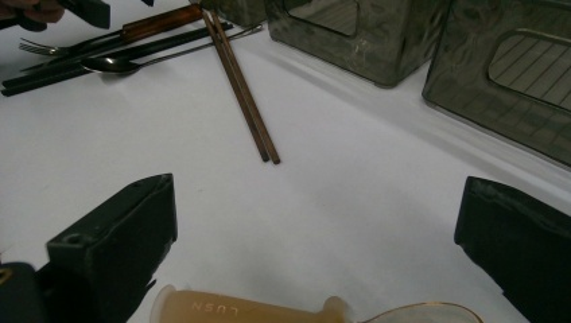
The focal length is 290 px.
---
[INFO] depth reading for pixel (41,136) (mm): 241
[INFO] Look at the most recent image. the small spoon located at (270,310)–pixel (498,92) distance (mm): 170
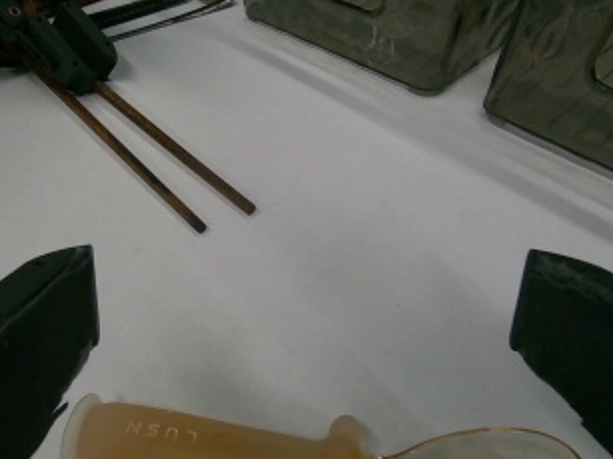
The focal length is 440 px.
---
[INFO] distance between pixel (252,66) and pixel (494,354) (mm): 191
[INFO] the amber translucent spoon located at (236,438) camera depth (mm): 116
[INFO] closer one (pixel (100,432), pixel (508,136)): pixel (100,432)
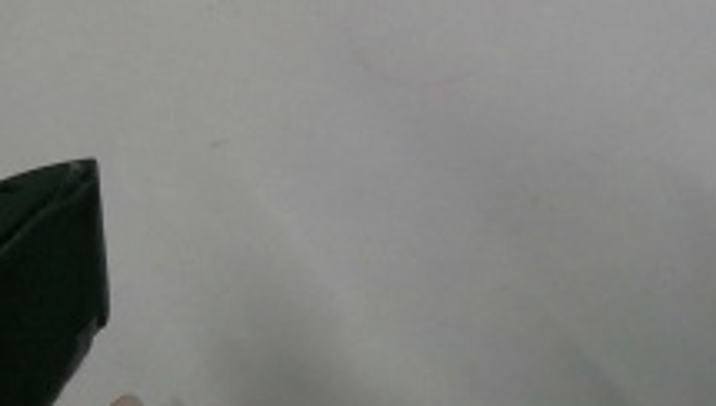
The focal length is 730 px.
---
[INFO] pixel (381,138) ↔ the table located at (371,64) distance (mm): 23
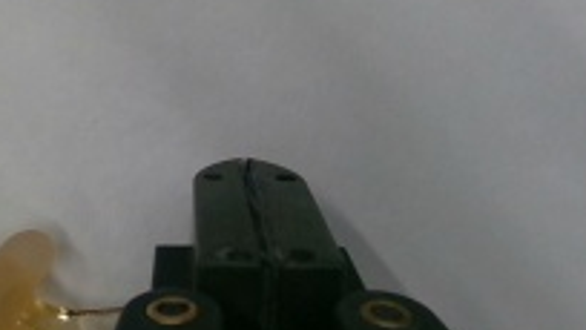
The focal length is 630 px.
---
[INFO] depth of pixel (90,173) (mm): 108
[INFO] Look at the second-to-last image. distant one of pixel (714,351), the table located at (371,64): table located at (371,64)
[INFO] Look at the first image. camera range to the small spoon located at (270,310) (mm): 124
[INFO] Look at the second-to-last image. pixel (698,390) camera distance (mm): 123
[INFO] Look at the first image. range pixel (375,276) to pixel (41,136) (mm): 276
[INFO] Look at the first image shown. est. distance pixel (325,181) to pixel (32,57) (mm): 393
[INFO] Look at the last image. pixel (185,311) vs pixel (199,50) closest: pixel (185,311)
